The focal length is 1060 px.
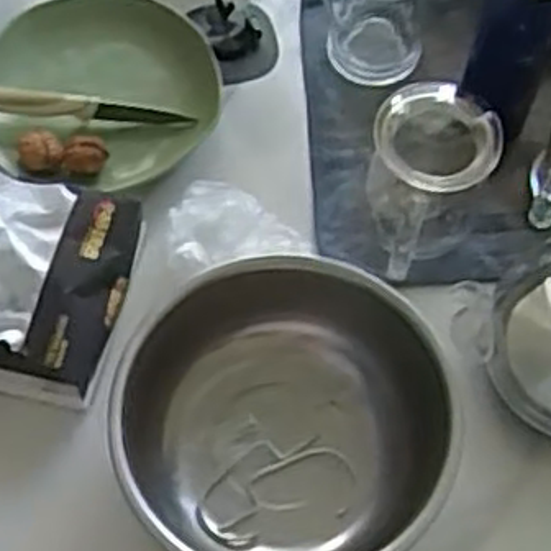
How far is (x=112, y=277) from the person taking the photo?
76.6cm

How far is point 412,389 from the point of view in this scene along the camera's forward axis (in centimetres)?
75.4

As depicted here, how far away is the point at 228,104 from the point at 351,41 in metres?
0.120

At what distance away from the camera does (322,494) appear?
74.2cm

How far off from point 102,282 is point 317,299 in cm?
15.5

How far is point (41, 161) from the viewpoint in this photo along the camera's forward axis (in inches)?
32.73

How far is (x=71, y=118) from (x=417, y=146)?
11.25 inches

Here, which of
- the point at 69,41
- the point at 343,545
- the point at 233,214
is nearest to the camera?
the point at 343,545

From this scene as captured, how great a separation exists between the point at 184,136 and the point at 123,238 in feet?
0.395

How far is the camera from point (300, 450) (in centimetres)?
75.5

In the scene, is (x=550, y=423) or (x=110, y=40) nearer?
(x=550, y=423)

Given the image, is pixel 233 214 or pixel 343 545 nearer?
pixel 343 545

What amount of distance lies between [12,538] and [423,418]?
297 millimetres

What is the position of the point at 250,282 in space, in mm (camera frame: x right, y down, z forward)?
(-18, 5, 743)

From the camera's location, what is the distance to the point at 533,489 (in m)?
0.757

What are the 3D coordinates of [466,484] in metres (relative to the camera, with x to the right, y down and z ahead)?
(0.134, 0.147, 0.746)

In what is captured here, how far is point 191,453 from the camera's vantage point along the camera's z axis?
74.2cm

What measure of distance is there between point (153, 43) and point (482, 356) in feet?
1.279

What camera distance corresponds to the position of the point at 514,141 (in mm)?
871

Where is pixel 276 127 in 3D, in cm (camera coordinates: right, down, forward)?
(0.1, -13.9, 99.7)

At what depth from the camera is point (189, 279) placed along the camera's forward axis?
750 mm

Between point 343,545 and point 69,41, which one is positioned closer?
point 343,545

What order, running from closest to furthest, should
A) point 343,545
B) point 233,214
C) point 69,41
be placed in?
point 343,545 → point 233,214 → point 69,41
